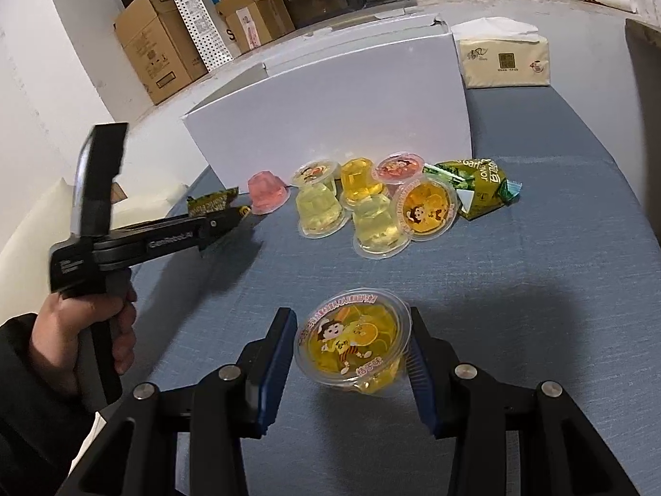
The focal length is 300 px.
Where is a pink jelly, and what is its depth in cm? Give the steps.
Position in the image: (266, 191)
Edge pixels: (265, 171), (272, 212)
Apparent size = sqrt((272 - 265)**2 + (212 - 171)**2) = 42 px
True size ~ 4.4 cm
Depth = focal length * true size / apparent size = 300 * 4.4 / 42 = 31.4 cm
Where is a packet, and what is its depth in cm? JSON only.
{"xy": [211, 201], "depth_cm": 26.8}
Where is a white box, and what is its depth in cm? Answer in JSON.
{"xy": [341, 118], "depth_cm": 24.4}
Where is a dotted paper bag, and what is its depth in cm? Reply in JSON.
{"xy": [201, 7], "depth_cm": 62.6}
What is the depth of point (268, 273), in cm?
23.5
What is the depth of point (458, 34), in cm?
31.4
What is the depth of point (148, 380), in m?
0.192
